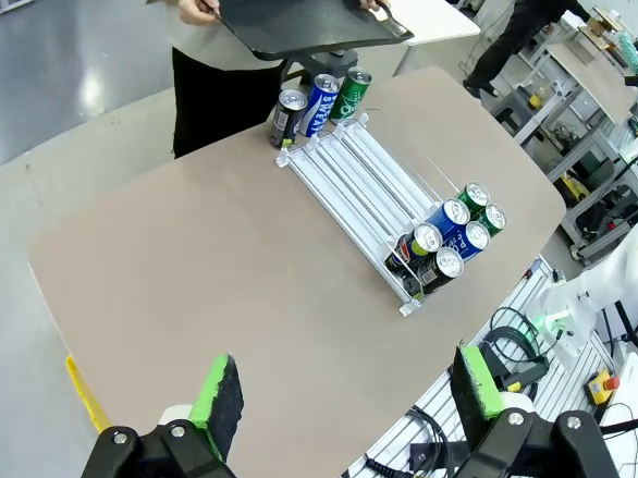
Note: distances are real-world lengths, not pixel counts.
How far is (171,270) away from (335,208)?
1.031 ft

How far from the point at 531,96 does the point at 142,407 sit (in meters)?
2.553

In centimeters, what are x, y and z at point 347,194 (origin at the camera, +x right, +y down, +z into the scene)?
(5.5, -8.6, 75.2)

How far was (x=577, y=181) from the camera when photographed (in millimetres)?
2270

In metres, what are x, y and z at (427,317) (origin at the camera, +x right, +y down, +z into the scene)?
(0.197, 0.142, 0.690)

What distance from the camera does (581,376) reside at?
91.4 centimetres

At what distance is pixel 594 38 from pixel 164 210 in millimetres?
2834

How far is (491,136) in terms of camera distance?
1017 mm

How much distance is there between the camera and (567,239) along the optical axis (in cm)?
231.8

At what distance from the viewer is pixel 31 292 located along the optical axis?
4.066 ft

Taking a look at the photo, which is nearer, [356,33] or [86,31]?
[356,33]

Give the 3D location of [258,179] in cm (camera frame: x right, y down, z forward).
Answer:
(-11.1, -11.0, 71.3)

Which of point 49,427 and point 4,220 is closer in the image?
point 49,427

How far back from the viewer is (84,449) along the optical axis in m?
1.056

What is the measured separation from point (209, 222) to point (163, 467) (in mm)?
581

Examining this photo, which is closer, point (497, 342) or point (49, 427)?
point (497, 342)

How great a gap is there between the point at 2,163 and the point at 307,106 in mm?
1673

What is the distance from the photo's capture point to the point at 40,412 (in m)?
1.055

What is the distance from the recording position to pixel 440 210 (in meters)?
0.641

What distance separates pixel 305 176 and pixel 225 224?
182mm

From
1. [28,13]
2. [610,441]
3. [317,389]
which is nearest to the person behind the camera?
[317,389]

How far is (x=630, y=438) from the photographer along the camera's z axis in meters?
0.776

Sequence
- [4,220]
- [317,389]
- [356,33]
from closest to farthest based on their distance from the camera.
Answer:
[317,389] < [356,33] < [4,220]
